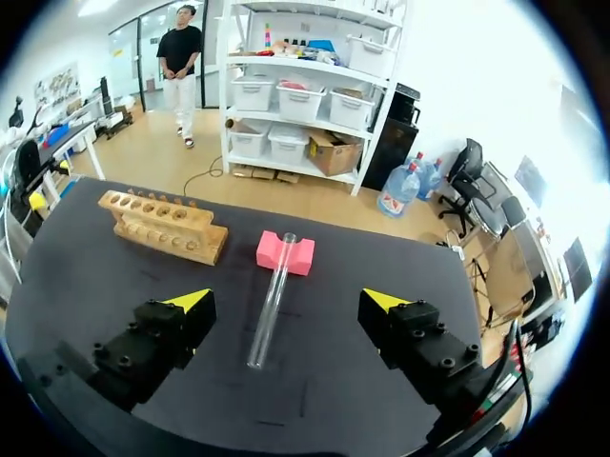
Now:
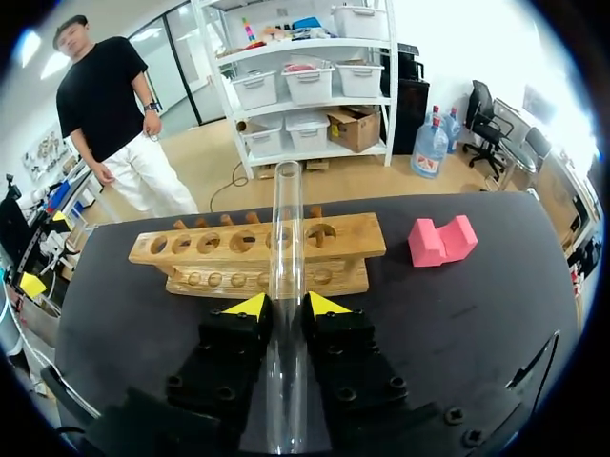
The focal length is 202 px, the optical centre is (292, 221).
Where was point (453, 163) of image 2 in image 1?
[422, 210]
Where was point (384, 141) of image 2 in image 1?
[357, 172]
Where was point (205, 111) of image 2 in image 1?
[210, 96]
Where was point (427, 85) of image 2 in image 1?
[416, 131]
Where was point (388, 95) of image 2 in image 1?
[371, 131]
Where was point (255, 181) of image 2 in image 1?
[229, 176]
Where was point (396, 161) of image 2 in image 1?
[363, 193]
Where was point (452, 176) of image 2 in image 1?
[415, 222]
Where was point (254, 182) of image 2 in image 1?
[228, 177]
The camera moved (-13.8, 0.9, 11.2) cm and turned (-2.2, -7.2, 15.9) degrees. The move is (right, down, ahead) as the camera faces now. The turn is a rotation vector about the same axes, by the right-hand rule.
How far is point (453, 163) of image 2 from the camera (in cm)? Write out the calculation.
Match in image 1: (422, 210)
Lens distortion: too large to triangulate
Depth by eye ≈ 140.3 cm
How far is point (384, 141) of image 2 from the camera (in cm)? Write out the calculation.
Match in image 1: (357, 172)
Lens distortion: too large to triangulate
Depth by eye ≈ 149.2 cm
